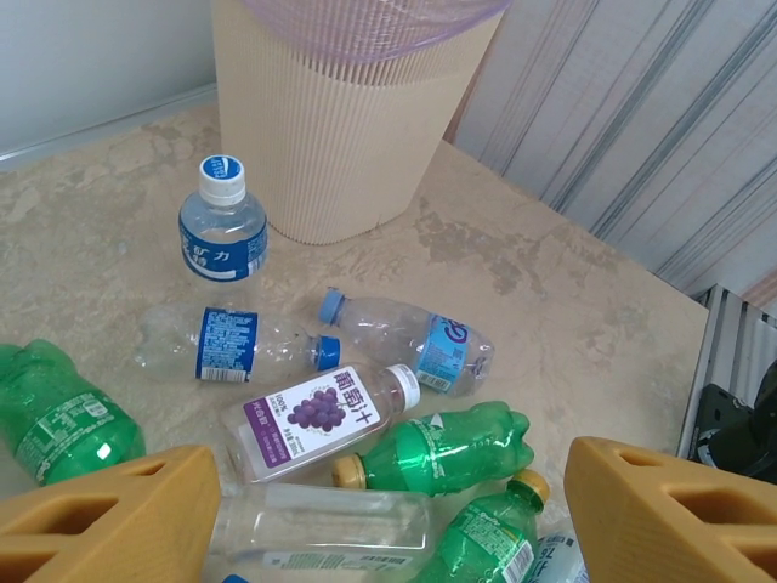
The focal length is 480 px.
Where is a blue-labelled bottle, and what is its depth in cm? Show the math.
Pixel: (449, 355)
Edge pixels: (323, 301), (487, 374)
Apparent span = √((487 − 323)² + (374 − 301)²) = 180 px
Real span ≈ 16.2 cm
Distance = focal length × real span ÷ apparent span = 480 × 16.2 ÷ 180 = 43.2 cm
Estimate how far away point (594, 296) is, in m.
0.593
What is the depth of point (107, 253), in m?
0.447
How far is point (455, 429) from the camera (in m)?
0.359
